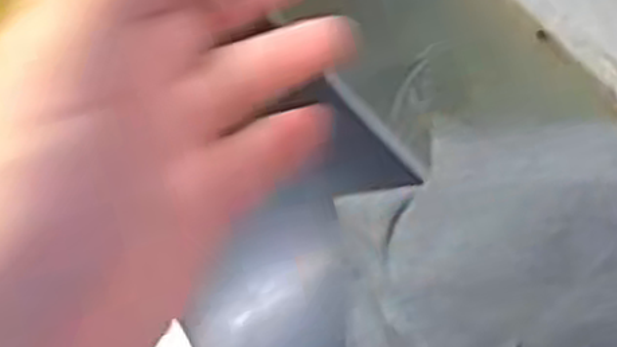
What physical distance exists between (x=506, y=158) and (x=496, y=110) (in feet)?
0.103

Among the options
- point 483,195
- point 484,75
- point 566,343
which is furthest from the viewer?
point 484,75

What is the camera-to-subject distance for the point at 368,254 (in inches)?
16.45

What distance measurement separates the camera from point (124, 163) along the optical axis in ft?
0.697

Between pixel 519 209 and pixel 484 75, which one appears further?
pixel 484 75

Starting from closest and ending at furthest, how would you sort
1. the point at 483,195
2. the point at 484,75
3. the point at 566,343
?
the point at 566,343 → the point at 483,195 → the point at 484,75

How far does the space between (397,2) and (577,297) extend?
17.8cm

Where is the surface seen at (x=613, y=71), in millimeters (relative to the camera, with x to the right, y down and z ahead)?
(146, -48, 468)

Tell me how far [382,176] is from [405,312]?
7.0 centimetres

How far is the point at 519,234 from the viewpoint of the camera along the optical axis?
1.380ft

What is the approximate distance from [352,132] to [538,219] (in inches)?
3.74

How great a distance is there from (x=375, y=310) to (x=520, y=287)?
0.061 meters

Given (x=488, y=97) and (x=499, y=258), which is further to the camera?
(x=488, y=97)

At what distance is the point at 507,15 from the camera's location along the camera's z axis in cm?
48.9

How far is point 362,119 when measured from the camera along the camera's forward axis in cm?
46.4

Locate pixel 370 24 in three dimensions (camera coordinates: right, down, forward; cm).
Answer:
(3.1, -7.3, 48.7)

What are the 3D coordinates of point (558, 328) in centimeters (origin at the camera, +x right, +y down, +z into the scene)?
(10.0, 6.2, 39.8)

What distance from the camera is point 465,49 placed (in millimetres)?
485

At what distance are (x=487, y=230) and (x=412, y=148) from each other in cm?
5.6

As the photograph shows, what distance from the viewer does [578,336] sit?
0.394 meters

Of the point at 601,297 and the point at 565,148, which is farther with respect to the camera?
the point at 565,148

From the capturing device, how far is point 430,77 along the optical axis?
0.478m

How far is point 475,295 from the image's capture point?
1.340ft
